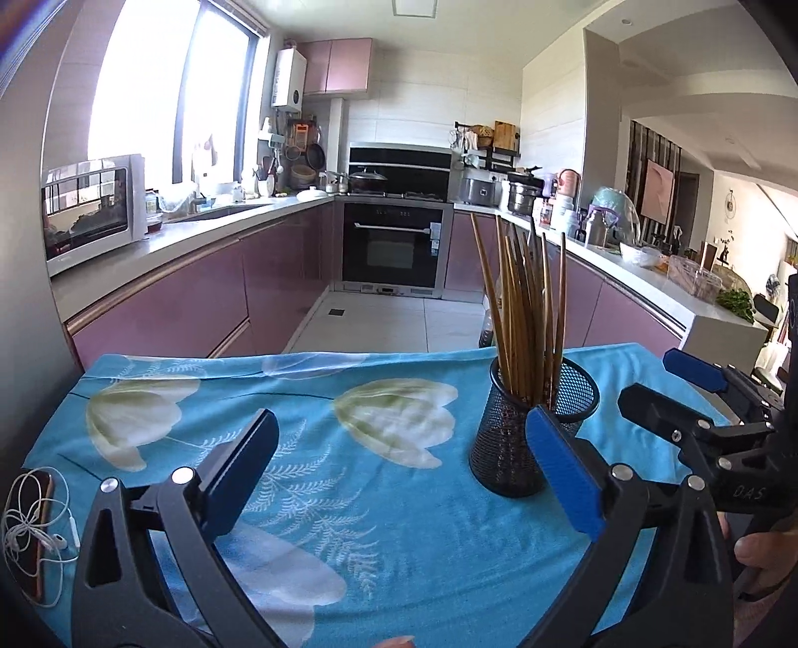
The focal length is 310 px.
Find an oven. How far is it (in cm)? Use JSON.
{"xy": [394, 239], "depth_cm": 232.8}
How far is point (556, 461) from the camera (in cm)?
8.6
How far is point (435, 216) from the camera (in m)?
2.227
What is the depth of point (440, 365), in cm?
37.6
